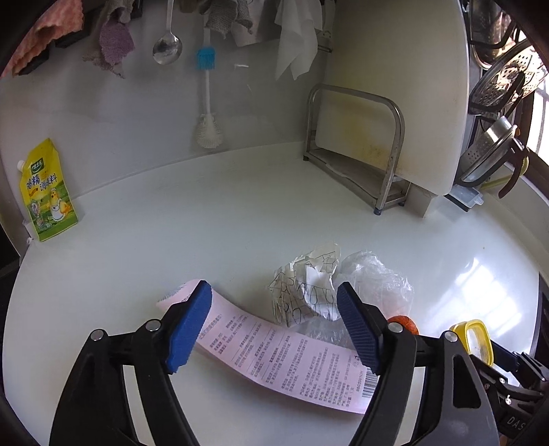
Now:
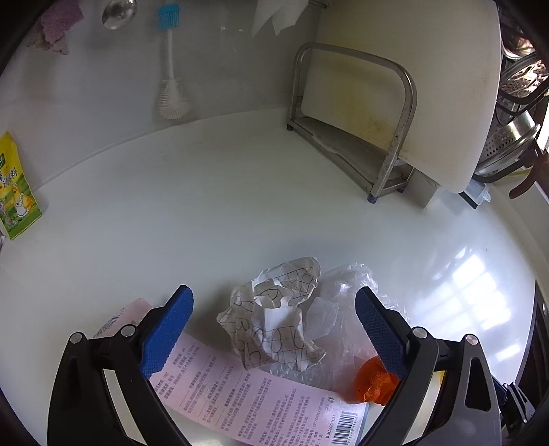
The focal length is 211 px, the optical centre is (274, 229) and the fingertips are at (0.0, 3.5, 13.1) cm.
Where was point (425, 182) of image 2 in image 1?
[421, 194]
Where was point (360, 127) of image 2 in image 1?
[363, 153]
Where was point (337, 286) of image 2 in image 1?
[353, 266]
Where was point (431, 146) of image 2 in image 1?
[418, 162]
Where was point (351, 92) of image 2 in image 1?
[354, 125]
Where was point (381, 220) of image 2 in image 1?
[386, 228]
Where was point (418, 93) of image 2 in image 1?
[405, 120]
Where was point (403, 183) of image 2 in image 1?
[402, 197]
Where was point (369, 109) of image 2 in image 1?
[369, 138]
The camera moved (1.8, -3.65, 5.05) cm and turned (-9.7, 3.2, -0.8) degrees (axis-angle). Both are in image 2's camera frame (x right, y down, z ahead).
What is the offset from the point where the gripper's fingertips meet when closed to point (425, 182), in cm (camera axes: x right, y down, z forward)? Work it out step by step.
Match in image 1: (421, 194)
Lens distortion: too large to triangulate
Depth by eye ≈ 23.4 cm
Right of the camera ≈ 21.0 cm
Down from the camera ≈ -6.7 cm
Offset = (right, down, depth) - fingertips = (21.0, -6.7, 23.4) - (0.0, 3.5, 13.1) = (21.0, -10.2, 10.3) cm
If I closed now, would that point be between the fingertips? no
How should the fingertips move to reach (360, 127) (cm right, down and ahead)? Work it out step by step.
Match in image 1: (363, 153)
Lens distortion: too large to triangulate
Depth by eye ≈ 22.3 cm
Right of the camera ≈ 10.6 cm
Down from the camera ≈ -12.6 cm
Offset = (right, down, depth) - fingertips = (10.6, -12.6, 22.3) - (0.0, 3.5, 13.1) = (10.6, -16.1, 9.2) cm
If I closed now, would that point be between the fingertips? no
